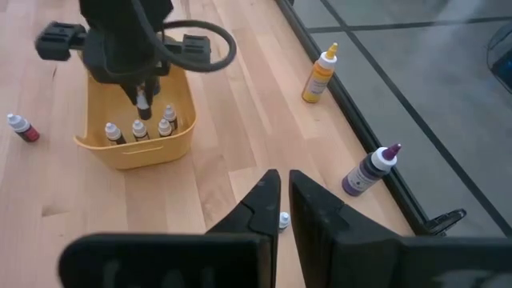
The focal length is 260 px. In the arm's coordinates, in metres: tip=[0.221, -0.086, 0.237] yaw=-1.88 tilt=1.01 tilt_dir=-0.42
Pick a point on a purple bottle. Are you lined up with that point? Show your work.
Purple bottle: at (378, 163)
Where the gripper would land, going straight down: (229, 283)
Offset right in the picture ≈ 0.172 m
Offset up in the picture ≈ 0.125 m
Picture right, in the arm's axes = (cos(yaw), sin(yaw)) = (cos(-1.88), sin(-1.88)) = (-0.304, -0.953)
Picture up, in the arm's axes = (-sin(yaw), cos(yaw)) = (0.953, -0.304)
Move = offset right × picture right + offset up × picture up = 0.172 × (-0.304, -0.953) + 0.125 × (0.953, -0.304) = (0.067, -0.202) m
Target = tip + move = (0.221, -0.086) + (0.067, -0.202) = (0.288, -0.288) m
Length of the move = √(0.067² + (-0.202)²) = 0.213 m
Lined up (within 0.02 m)? 0.213 ≥ 0.02, so no
